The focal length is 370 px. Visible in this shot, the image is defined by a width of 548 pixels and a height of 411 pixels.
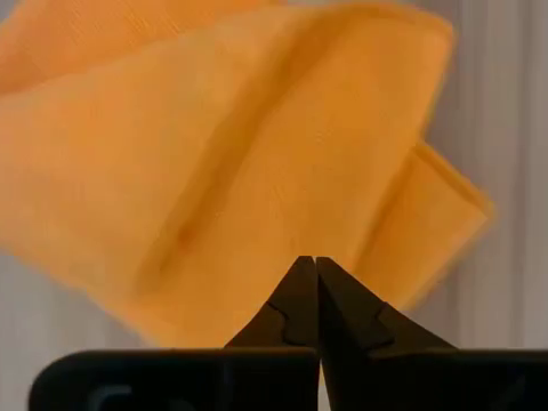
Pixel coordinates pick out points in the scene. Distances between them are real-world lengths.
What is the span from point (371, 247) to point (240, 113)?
70 millimetres

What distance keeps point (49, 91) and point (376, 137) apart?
12.6cm

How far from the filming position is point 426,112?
0.13 meters

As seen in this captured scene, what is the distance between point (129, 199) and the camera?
0.459ft

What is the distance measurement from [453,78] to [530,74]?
30 millimetres

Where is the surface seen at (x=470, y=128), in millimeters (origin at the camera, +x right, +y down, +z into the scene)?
(79, -31, 147)

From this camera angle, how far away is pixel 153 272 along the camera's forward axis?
0.474 feet

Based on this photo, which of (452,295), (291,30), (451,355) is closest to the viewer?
(451,355)

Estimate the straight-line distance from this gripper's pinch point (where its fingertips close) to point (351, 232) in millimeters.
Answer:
35

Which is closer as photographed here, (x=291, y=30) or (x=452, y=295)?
(x=291, y=30)

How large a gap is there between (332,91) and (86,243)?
10.9cm

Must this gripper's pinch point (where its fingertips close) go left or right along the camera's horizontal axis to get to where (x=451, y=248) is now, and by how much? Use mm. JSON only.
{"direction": "right", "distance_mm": 53}

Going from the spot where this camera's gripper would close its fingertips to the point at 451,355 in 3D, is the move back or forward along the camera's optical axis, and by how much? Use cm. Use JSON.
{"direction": "back", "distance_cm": 7.3}

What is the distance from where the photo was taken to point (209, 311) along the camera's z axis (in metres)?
0.15

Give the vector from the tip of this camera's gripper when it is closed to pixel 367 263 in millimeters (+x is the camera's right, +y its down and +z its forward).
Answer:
(22, 3, 32)

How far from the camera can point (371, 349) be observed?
0.06 meters

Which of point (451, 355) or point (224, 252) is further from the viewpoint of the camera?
point (224, 252)

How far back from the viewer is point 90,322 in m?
0.17

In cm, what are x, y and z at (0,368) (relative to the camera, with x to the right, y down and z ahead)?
(-13.0, 7.7, 17.9)

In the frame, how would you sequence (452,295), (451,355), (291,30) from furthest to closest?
(452,295)
(291,30)
(451,355)

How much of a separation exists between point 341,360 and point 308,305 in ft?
0.04

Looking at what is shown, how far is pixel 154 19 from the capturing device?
0.498 ft

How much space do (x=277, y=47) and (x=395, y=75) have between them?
0.04m

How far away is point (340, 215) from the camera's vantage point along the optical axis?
0.14 meters

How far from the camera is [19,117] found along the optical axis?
0.14 m

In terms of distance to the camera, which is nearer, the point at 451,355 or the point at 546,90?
the point at 451,355

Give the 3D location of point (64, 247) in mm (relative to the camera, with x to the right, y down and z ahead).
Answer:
(-80, 16, 144)
